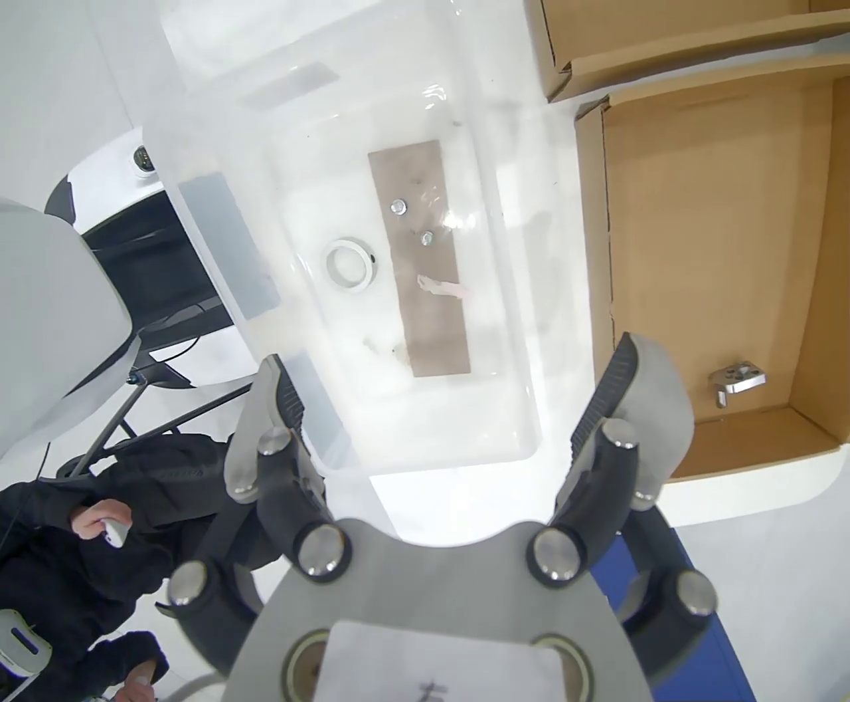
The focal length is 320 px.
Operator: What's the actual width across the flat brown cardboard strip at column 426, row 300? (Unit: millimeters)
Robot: 59 mm
